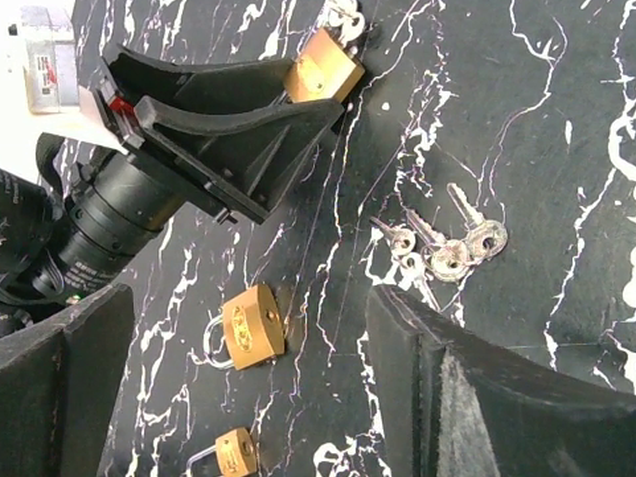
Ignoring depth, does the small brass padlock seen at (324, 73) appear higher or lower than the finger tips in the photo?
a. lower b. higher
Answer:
b. higher
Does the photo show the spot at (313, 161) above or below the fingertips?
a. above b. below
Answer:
a. above
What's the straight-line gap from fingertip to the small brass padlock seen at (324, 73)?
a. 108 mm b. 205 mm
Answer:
b. 205 mm
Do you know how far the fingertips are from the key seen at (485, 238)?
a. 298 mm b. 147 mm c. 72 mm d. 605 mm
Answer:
b. 147 mm
